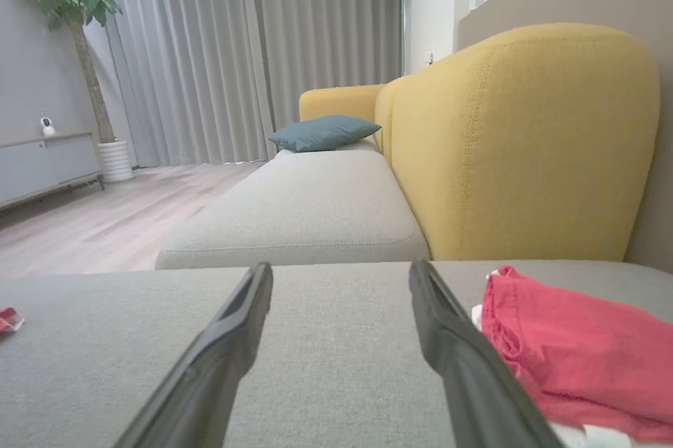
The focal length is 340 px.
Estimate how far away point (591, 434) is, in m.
0.194
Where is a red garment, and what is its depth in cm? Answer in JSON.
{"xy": [629, 373], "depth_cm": 21.0}
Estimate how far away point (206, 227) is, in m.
0.727
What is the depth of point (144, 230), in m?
1.852
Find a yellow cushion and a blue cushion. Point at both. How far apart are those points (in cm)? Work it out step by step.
Yellow cushion: pixel (524, 121), depth ~ 48.6 cm
Blue cushion: pixel (316, 135), depth ~ 168.6 cm
Offset across the image ~ 52.1 cm
Depth offset = 168.6 - 48.6 = 120.0 cm
Total distance = sqrt(offset across the image**2 + depth offset**2) = sqrt(52.1**2 + 120.0**2) = 130.8 cm
